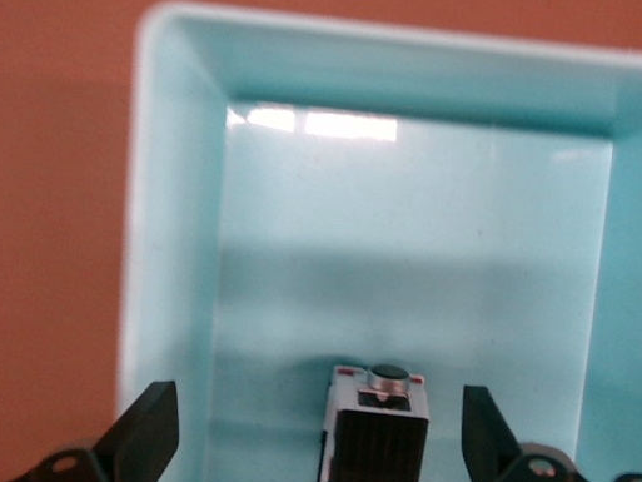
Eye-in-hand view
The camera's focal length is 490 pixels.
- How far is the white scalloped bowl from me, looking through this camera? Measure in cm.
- not visible
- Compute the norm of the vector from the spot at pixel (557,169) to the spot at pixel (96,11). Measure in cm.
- 26.8 centimeters
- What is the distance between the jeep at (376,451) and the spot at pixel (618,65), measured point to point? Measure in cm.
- 19.3 centimeters
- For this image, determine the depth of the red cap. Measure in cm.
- not found
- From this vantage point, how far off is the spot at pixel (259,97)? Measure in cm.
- 25.9 centimeters
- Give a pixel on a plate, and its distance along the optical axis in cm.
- not visible
